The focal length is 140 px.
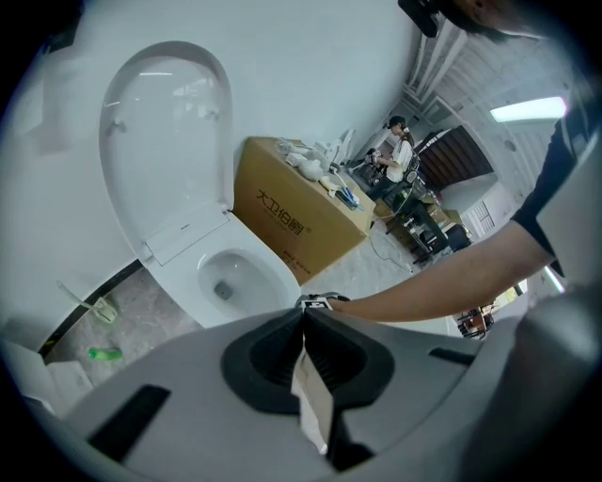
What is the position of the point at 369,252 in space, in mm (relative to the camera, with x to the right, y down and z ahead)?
(939, 163, 1830)

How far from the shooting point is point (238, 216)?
0.944m

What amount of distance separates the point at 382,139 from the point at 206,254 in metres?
4.689

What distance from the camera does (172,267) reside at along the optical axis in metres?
0.343

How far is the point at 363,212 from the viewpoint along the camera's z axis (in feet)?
2.525

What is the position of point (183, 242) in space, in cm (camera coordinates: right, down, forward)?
(-38.1, 0.5, 38.7)

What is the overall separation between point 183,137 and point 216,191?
23.6 centimetres

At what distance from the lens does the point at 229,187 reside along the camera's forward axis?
1.607ft

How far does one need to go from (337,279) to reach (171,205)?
1.306 metres

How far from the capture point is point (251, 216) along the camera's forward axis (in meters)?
0.879

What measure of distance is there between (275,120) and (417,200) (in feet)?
9.363

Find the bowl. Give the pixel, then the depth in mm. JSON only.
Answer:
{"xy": [230, 278], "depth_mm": 645}

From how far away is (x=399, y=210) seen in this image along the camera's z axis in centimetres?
259.8

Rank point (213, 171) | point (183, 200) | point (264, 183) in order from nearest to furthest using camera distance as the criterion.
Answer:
point (183, 200) < point (213, 171) < point (264, 183)

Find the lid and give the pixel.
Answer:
[165,133]

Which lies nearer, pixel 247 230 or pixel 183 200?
pixel 183 200

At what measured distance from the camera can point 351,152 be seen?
203.5 centimetres

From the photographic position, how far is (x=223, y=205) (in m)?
0.525

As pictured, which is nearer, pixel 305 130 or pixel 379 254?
pixel 305 130
